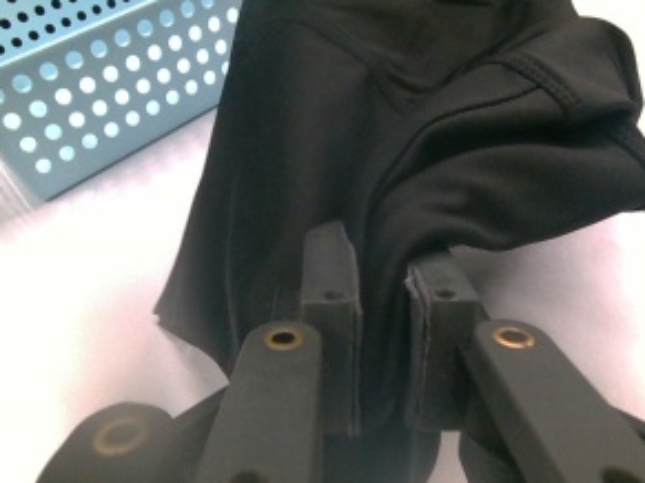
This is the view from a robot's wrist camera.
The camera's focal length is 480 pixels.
Is the blue basket at pixel x=67, y=69 nearer the camera than the point at x=207, y=282, or is it the reverse?
point at x=207, y=282
How far from the camera would you say the point at x=60, y=58 is? In millimeters, please. Roughly is fine. Number only.
263
What's the distance from my viewpoint to the point at x=484, y=295? In millimeters, please. Roughly is fine. Number only.
203
Depth order question: does the point at x=592, y=251 come after the point at x=27, y=45 going away from the camera?
No
From this vantage point, how far off is the point at x=111, y=178? In millimeters, please. Roughly is fine. Number only.
310
how far the point at x=207, y=282 from the blue basket at pixel x=67, y=69
In millimeters, please. Roughly is fine. Number only.
172
